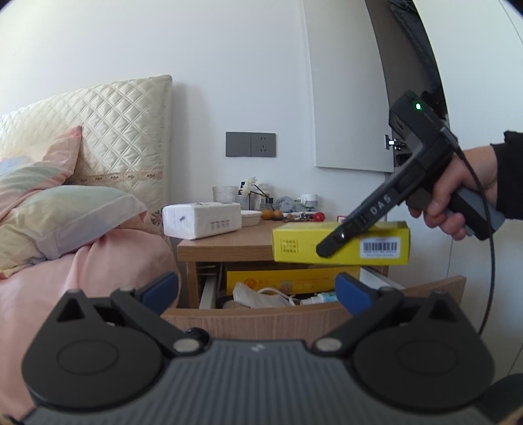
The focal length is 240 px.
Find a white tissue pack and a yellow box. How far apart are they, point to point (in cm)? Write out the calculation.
White tissue pack: pixel (196, 220), depth: about 38.8 cm
Yellow box: pixel (289, 280), depth: about 42.5 cm
Offset across the image: about 19.1 cm
Depth offset = 42.5 - 38.8 = 3.7 cm
Straight-line distance = sqrt(offset across the image^2 + depth offset^2) = sqrt(19.1^2 + 3.7^2) = 19.5 cm
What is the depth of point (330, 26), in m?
0.754
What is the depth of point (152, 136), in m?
0.625
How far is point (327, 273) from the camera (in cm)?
43.9
